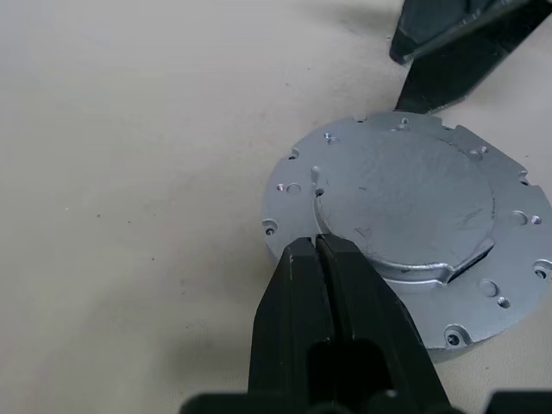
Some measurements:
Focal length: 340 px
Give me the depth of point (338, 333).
Approximately 6.3 centimeters.
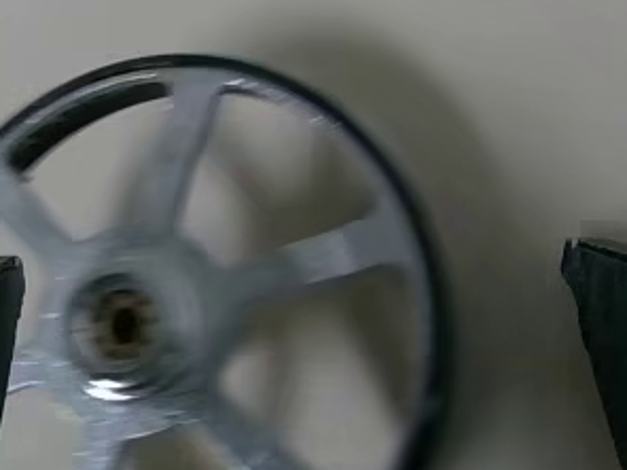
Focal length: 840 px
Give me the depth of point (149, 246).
Approximately 10.8 centimeters.
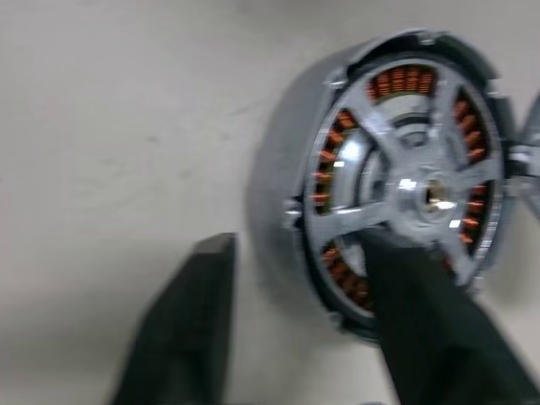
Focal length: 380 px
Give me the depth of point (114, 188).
Approximately 9.6 centimeters.
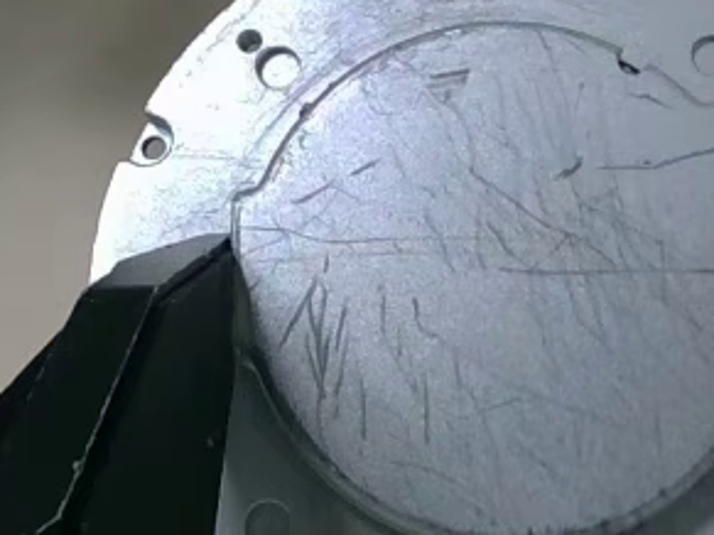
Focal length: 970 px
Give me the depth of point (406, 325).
Approximately 9.7 centimeters.
